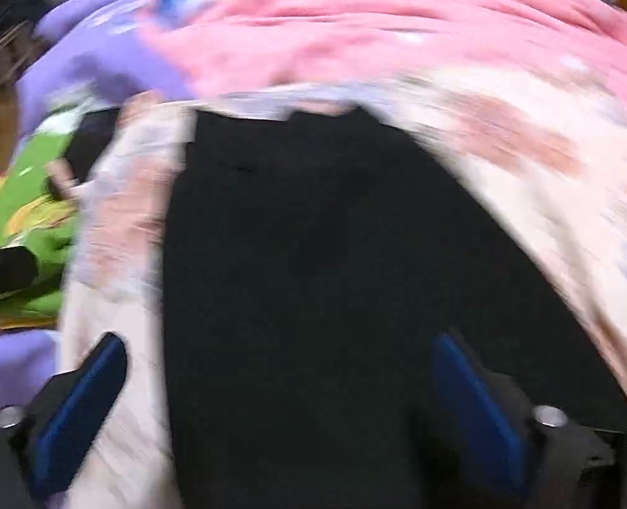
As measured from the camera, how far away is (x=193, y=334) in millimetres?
172

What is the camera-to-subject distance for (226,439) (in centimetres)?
14.7

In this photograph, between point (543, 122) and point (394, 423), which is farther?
point (543, 122)

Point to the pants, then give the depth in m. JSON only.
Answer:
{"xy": [340, 292], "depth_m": 0.183}

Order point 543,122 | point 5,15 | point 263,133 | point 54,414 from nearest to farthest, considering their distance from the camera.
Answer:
point 54,414 → point 263,133 → point 543,122 → point 5,15

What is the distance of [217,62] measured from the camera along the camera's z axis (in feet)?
1.561

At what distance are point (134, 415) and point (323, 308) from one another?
105 mm

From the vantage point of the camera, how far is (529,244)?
8.98 inches

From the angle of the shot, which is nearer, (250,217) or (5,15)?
(250,217)

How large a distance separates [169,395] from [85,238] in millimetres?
159

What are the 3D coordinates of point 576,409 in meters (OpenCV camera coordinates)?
(0.126, 0.075, 0.142)

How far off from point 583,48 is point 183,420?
970 millimetres

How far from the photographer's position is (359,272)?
0.188m

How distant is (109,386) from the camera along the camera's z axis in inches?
3.50

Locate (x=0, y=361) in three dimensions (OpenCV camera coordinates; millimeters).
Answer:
(-278, 103, 256)

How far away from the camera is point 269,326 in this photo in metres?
0.174

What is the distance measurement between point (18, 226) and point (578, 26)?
1314 millimetres

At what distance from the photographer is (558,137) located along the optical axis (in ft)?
1.026
